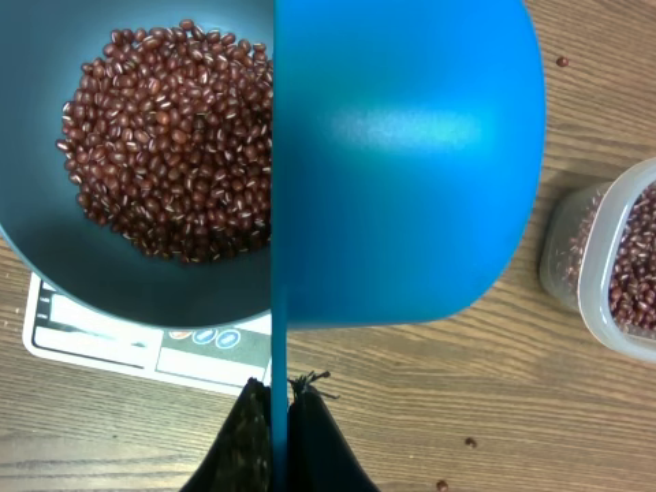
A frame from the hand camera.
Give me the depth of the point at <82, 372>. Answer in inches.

10.6 in.

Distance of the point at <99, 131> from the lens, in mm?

206 mm.

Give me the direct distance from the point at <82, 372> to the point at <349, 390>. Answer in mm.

177 mm.

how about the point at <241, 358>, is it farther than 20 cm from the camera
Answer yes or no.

Yes.

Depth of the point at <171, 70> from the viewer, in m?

0.213 m.

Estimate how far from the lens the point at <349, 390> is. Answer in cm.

31.2 cm.

